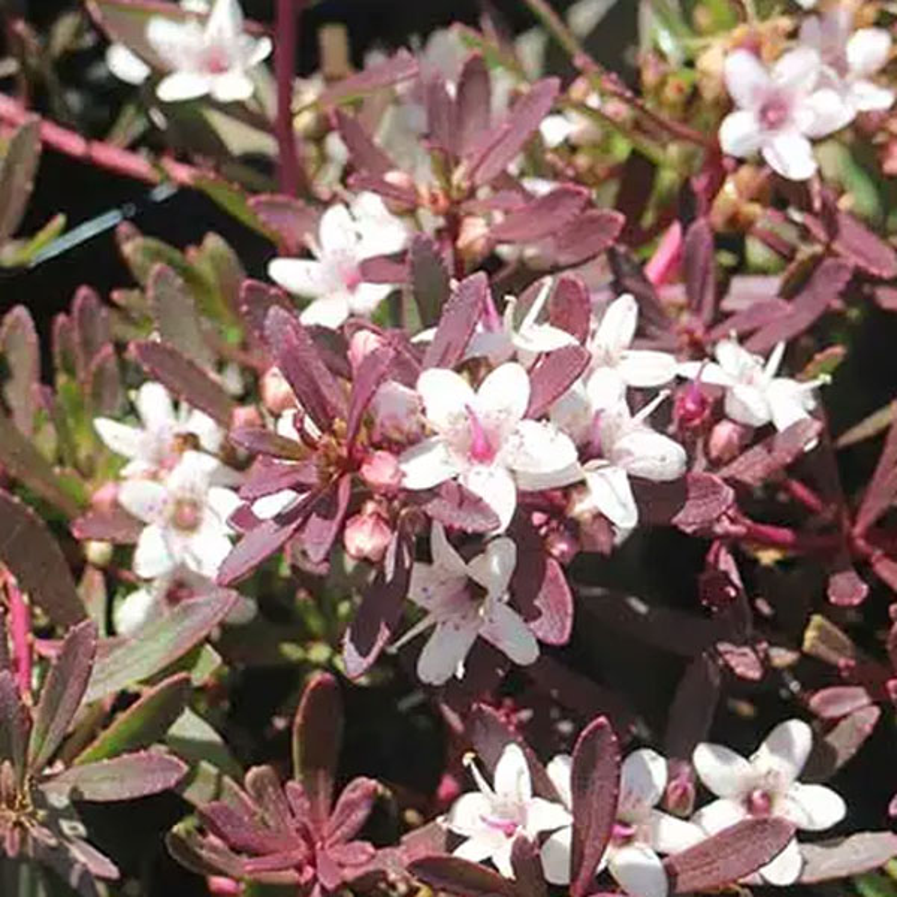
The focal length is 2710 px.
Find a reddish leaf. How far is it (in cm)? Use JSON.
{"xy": [728, 855], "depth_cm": 29.5}
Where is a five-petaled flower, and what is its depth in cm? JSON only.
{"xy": [767, 791], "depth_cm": 31.6}
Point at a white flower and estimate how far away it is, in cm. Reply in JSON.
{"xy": [486, 440], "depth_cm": 29.0}
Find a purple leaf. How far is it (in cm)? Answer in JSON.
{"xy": [62, 694], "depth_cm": 29.9}
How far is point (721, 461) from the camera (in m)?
0.320
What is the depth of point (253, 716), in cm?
35.7
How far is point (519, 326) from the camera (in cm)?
30.9
